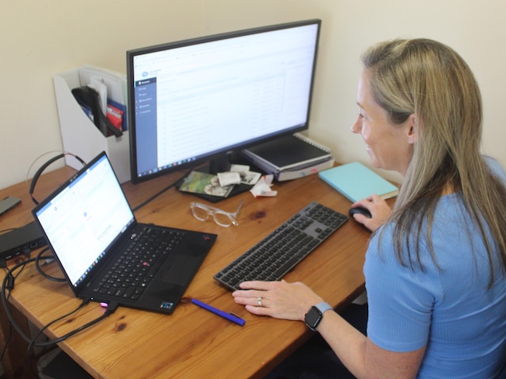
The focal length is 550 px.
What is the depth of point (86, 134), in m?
1.54
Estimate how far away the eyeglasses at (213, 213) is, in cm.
148.1
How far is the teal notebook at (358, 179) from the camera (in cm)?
166.0
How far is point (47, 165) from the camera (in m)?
1.31
